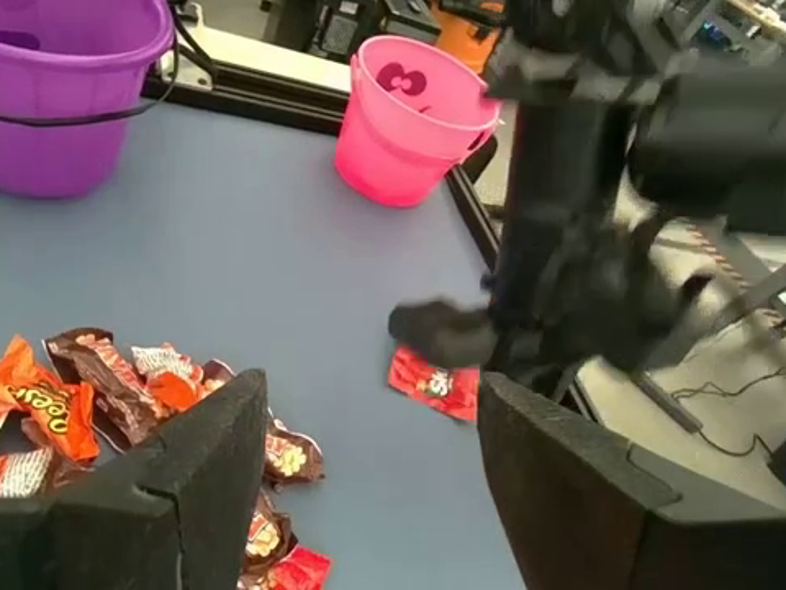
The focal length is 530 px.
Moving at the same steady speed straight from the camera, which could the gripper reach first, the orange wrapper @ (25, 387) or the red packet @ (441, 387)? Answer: The orange wrapper
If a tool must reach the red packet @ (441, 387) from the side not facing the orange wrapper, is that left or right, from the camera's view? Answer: Right
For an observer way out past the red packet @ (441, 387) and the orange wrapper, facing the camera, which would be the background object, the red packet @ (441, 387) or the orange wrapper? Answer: The orange wrapper
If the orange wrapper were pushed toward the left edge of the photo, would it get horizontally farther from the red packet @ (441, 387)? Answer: Yes
